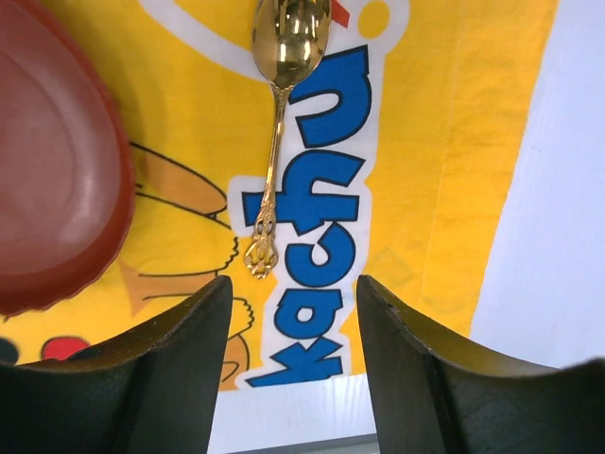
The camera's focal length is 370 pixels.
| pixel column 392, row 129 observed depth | 19.8 centimetres |
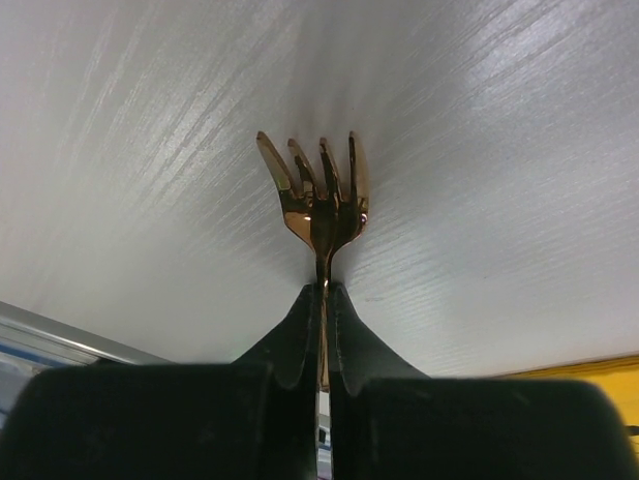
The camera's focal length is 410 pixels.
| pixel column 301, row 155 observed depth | 9.7 centimetres |
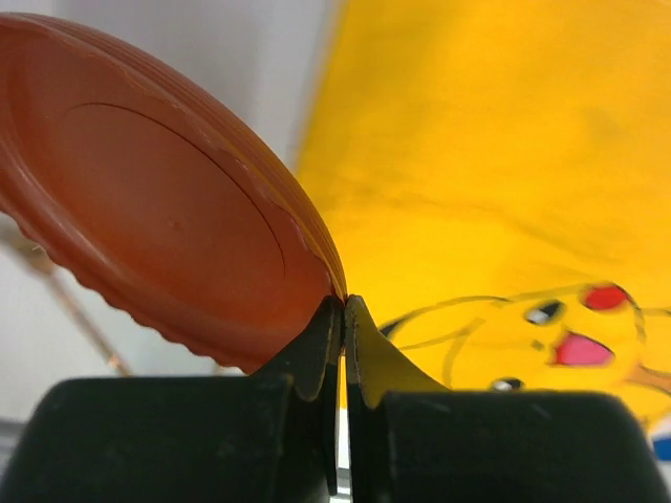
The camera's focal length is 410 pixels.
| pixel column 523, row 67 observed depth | 23.3 centimetres |
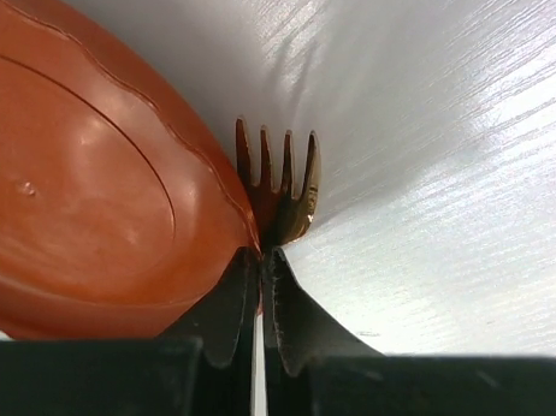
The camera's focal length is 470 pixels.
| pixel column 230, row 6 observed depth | 10.5 centimetres |
